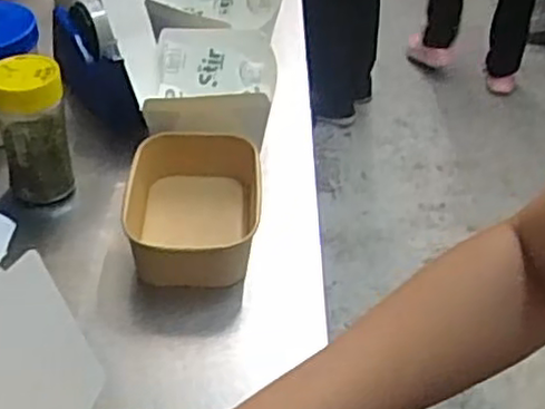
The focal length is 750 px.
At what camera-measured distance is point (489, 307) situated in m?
0.421

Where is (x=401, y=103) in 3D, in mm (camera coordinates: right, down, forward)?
(396, -311, 2296)

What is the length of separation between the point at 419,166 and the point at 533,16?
0.751 metres

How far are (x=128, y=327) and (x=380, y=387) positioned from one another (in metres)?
0.312

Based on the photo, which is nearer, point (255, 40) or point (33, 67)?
point (33, 67)

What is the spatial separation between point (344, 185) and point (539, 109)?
2.102ft

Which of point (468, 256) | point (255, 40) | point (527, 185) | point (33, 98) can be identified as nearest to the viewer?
point (468, 256)

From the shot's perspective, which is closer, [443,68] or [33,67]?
[33,67]

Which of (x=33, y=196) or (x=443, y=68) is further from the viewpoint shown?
(x=443, y=68)

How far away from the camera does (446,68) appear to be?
96.13 inches

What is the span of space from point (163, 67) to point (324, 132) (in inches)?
55.37

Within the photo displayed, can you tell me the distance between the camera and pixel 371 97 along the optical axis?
2.304 metres

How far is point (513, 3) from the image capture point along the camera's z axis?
95.57 inches

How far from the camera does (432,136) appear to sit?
7.133 ft

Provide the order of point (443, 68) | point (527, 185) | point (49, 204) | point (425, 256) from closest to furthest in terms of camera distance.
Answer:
point (49, 204), point (425, 256), point (527, 185), point (443, 68)

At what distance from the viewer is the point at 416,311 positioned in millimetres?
417

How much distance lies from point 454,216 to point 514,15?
2.821 feet

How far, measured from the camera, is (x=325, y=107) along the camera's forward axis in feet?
7.358

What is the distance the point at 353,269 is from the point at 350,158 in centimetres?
40.5

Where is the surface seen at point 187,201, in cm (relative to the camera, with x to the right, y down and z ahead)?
(-8.2, -0.3, 72.7)

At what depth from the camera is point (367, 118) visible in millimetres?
2255

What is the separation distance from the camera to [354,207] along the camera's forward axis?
199.4 cm

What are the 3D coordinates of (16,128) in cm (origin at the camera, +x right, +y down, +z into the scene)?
(-23.7, -7.0, 68.3)
